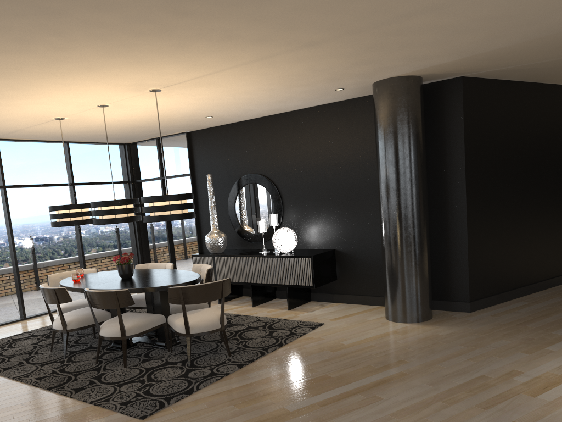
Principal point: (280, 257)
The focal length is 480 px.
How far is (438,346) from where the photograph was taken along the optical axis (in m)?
4.72

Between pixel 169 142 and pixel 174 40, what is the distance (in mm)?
5033

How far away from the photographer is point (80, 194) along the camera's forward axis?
821cm

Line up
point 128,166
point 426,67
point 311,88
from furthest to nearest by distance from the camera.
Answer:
point 128,166, point 311,88, point 426,67

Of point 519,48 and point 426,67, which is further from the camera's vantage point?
point 426,67

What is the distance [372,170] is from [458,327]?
2.25 m

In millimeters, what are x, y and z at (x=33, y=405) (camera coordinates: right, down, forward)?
(-2094, 1250, 4103)

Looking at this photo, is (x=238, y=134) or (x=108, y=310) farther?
(x=238, y=134)

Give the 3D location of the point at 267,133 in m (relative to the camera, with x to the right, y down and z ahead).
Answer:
(-0.20, -1.82, 7.13)

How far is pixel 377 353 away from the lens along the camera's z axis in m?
4.66

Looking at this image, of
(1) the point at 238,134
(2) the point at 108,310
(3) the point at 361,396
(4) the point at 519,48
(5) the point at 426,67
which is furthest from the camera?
(1) the point at 238,134

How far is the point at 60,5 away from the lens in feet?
8.90

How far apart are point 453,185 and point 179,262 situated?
4931 mm

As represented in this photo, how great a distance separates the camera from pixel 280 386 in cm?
406

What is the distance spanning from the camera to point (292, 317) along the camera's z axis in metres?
6.25

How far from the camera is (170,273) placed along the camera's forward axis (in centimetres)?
575

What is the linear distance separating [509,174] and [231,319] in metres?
3.97

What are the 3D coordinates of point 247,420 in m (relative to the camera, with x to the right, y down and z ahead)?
(-0.24, 1.17, 3.49)

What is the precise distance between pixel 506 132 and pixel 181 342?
4.65m

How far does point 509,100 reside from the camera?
5949 millimetres

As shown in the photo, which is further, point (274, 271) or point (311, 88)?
point (274, 271)

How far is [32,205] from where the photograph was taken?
758 cm

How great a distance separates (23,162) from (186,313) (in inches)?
171
